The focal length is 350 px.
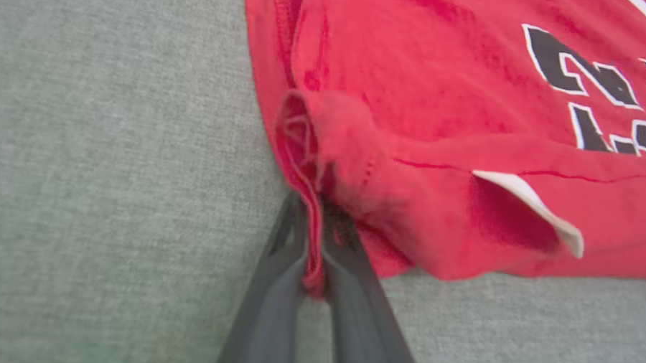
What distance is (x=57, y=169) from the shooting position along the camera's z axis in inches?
3.60

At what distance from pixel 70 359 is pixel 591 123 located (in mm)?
223

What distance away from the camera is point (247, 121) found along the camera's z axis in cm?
11.3

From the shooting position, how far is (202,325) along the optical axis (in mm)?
88

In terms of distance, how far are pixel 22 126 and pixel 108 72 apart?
0.028 m

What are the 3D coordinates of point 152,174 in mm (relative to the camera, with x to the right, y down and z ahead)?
(-48, -2, 98)

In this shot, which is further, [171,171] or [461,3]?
[461,3]

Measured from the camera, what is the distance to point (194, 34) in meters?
0.122

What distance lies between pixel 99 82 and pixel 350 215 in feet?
0.281

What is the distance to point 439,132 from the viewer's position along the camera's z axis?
13.8 cm

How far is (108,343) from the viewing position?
0.081 meters

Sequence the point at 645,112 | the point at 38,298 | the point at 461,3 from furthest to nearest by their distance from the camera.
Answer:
the point at 645,112 > the point at 461,3 > the point at 38,298

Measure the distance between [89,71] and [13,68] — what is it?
0.020 m

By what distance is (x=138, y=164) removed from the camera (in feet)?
0.322

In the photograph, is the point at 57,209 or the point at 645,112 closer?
the point at 57,209

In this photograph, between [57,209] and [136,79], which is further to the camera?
[136,79]

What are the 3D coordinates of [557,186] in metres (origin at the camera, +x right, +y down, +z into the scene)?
(0.091, 0.002, 0.135)

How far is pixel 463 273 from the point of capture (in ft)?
0.360

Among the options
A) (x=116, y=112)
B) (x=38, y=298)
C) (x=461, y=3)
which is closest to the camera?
(x=38, y=298)

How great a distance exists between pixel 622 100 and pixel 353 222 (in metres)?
0.197

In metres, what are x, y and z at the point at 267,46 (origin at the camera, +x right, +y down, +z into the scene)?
(-0.020, -0.049, 0.127)

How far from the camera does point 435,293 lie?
4.28 inches

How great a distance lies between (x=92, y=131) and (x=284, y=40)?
71 millimetres
